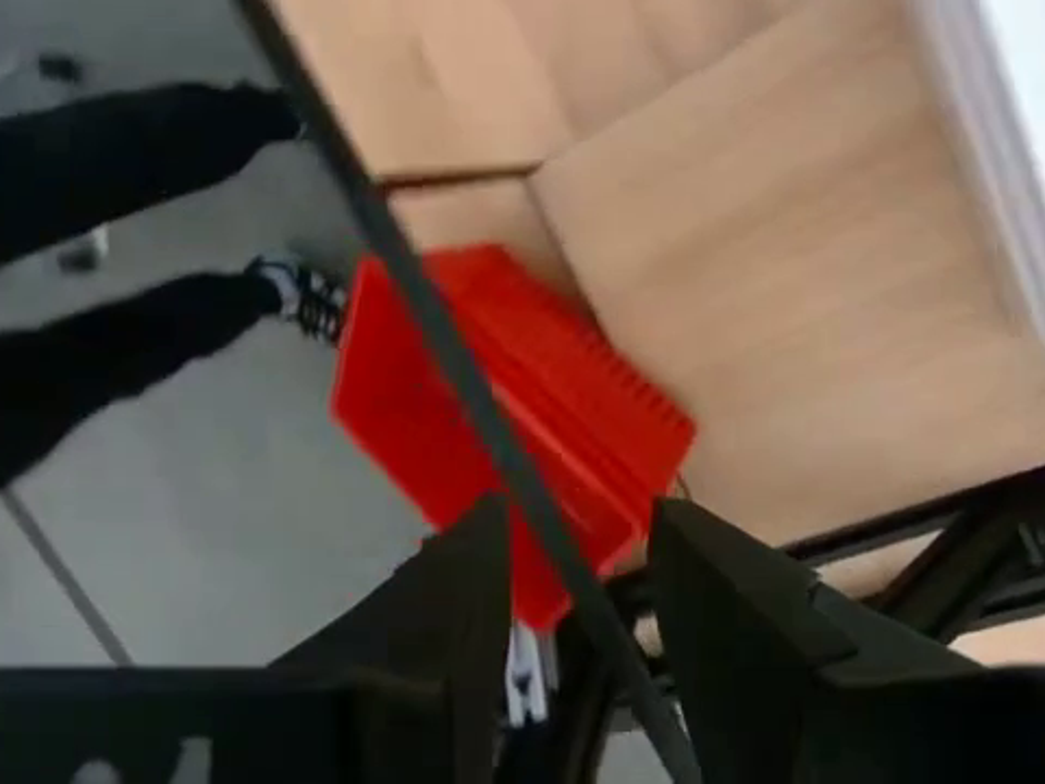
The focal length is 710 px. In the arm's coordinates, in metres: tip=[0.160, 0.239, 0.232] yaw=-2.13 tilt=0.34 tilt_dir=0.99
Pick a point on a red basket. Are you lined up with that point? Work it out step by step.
Red basket: at (571, 419)
Spot straight below the gripper: (714, 279)
Offset right in the picture ≈ -0.041 m
Offset up in the picture ≈ -0.041 m
Picture right, in the arm's axes = (cos(yaw), sin(yaw)) = (cos(-2.13), sin(-2.13)) = (-0.531, -0.848)
Picture up, in the arm's axes = (-sin(yaw), cos(yaw)) = (0.848, -0.531)
Move = offset right * picture right + offset up * picture up = -0.041 * (-0.531, -0.848) + (-0.041) * (0.848, -0.531) = (-0.013, 0.057) m
New position = tip + move = (0.160, 0.239) + (-0.013, 0.057) = (0.147, 0.296) m
Length of the move = sqrt((-0.013)^2 + 0.057^2) = 0.058 m
Lined up (within 0.02 m)? 0.058 >= 0.02, so no
